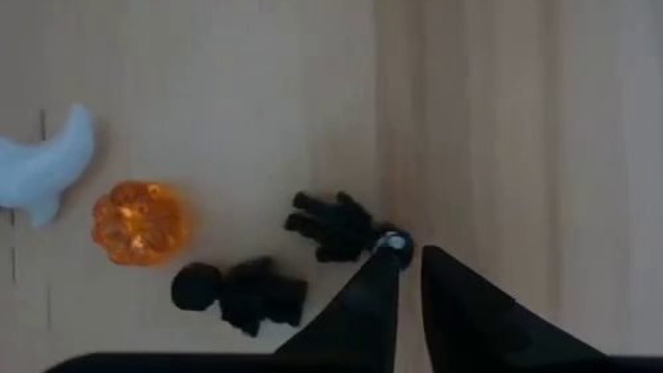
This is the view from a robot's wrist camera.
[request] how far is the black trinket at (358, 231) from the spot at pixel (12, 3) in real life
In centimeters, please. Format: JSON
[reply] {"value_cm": 11}
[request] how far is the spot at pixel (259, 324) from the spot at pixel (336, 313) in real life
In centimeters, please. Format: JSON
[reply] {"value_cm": 6}
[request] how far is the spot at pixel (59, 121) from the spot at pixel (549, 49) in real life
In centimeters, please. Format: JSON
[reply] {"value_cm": 14}
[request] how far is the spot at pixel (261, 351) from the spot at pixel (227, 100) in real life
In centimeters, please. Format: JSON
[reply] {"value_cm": 7}
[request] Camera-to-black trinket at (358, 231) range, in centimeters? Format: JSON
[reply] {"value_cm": 11}
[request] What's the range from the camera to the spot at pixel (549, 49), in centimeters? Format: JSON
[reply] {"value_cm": 12}
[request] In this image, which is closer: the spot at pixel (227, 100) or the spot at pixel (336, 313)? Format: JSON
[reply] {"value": "spot at pixel (336, 313)"}
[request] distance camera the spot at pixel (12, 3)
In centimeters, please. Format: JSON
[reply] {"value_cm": 12}
